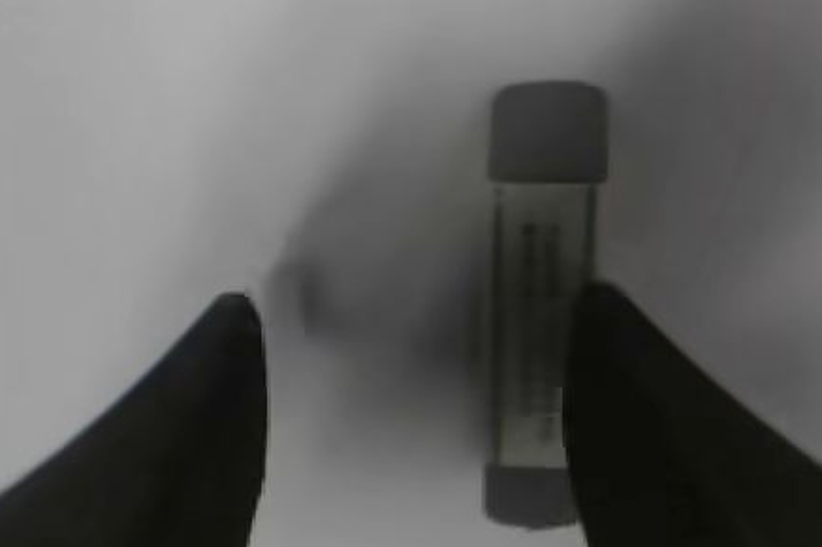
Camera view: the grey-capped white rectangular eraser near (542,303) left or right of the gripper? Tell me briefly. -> Measured against the claw, the grey-capped white rectangular eraser near (542,303) lies right.
